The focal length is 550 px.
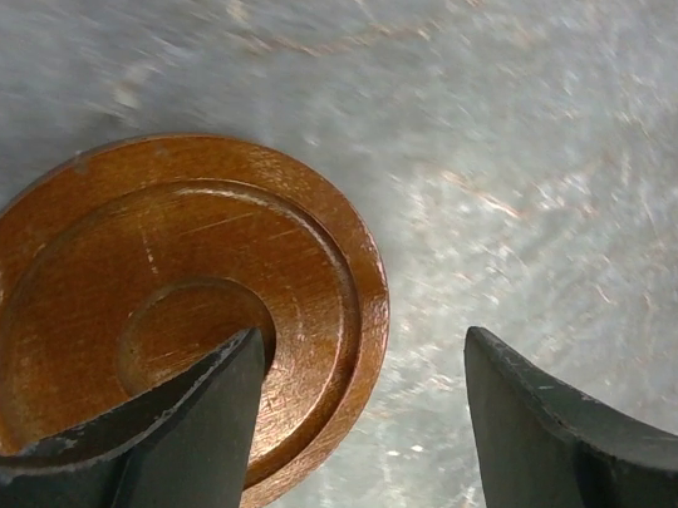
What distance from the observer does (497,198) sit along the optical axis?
0.18 meters

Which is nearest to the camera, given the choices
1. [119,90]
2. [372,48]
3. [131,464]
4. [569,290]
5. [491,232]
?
[131,464]

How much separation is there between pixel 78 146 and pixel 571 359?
0.647 feet

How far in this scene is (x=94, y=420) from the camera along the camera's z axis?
0.285 ft

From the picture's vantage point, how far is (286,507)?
17.8 cm

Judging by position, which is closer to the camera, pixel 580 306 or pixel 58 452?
pixel 58 452

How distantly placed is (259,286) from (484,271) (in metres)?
0.08

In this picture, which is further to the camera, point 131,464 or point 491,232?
point 491,232

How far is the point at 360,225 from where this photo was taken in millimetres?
155

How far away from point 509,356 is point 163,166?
0.09 metres

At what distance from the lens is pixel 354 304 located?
0.16 m

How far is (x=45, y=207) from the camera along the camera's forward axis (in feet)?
0.39

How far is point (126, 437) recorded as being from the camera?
0.08m

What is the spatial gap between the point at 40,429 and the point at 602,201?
7.77 inches

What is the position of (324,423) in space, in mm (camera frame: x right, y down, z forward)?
(-4, 52, 165)

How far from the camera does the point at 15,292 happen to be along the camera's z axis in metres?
0.12

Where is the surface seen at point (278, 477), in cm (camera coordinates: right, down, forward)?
(-1.8, 6.8, 16.4)
